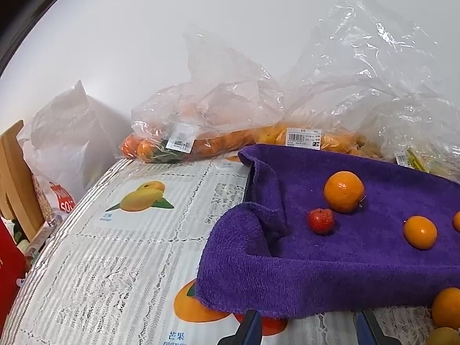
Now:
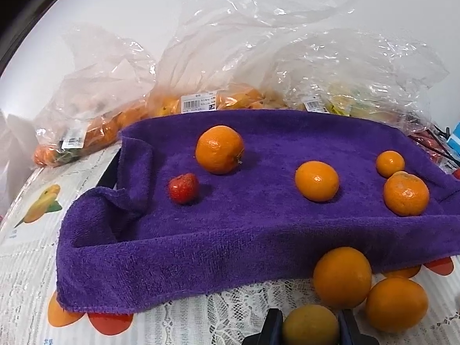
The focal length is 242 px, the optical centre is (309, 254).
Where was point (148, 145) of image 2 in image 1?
[274, 172]
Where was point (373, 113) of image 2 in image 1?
[451, 174]
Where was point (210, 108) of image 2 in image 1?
[314, 145]
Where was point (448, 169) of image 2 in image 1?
out of view
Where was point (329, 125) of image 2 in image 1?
[416, 180]
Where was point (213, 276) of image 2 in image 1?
[368, 297]
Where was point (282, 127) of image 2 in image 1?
[381, 177]
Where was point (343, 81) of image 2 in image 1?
[429, 142]
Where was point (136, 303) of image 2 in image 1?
[299, 310]
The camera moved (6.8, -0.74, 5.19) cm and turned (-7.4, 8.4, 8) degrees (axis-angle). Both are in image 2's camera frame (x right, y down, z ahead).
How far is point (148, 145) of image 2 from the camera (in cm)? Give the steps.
Same point in image 1: (274, 172)
Lens distortion: too large to triangulate
Depth ≈ 17.8 cm
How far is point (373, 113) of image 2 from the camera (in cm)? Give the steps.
Same point in image 1: (451, 174)
Lens distortion: too large to triangulate
Depth ≈ 28.7 cm
